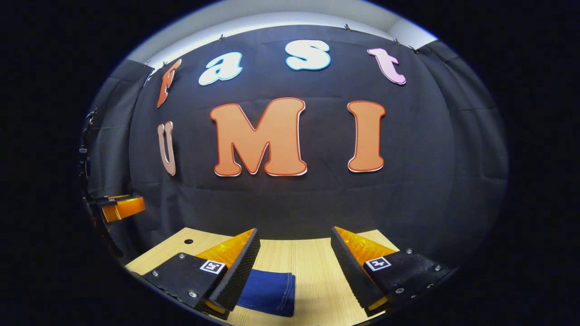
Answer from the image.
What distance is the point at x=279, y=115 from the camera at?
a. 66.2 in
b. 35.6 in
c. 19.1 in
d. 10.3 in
c
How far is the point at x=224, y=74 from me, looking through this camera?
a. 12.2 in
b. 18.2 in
b
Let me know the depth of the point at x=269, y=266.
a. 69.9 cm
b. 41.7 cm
b
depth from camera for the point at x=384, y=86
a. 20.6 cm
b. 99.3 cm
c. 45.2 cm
c
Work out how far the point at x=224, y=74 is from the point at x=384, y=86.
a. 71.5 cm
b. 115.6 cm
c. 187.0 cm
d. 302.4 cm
a
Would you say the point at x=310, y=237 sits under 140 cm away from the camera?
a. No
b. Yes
b
